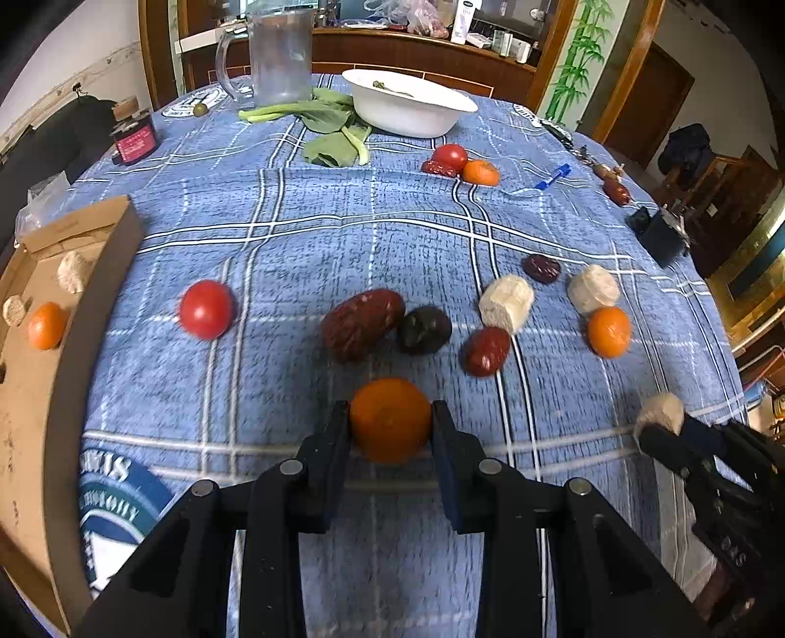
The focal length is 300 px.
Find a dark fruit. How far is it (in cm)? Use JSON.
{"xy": [423, 330], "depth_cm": 14.2}
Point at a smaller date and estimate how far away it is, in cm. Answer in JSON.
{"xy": [487, 350], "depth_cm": 14.4}
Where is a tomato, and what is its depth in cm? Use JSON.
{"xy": [205, 309], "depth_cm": 12.7}
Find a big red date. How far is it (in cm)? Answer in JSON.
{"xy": [362, 324], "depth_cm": 13.6}
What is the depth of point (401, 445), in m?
0.105
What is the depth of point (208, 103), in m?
0.305
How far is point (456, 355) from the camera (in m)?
0.158
